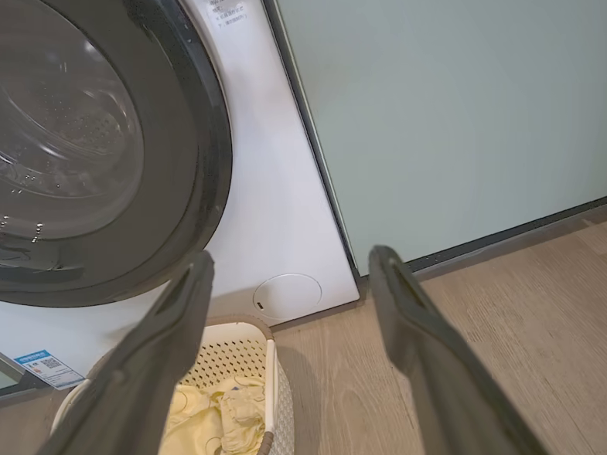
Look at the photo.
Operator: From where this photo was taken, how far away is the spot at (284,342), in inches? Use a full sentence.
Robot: Looking through the camera, the spot at (284,342) is about 26.0 inches away.
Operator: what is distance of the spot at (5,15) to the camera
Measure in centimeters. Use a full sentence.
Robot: Along the camera's viewing axis, the spot at (5,15) is 31.7 centimeters out.
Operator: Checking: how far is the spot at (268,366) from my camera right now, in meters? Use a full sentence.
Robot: From the viewpoint of this photo, the spot at (268,366) is 0.434 meters away.
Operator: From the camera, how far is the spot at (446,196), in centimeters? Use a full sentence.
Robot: From the lens, the spot at (446,196) is about 53.0 centimeters away.
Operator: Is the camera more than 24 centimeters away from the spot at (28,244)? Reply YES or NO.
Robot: YES
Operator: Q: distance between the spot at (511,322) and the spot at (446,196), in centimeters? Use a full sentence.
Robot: distance from the spot at (511,322) to the spot at (446,196) is roughly 21.9 centimeters
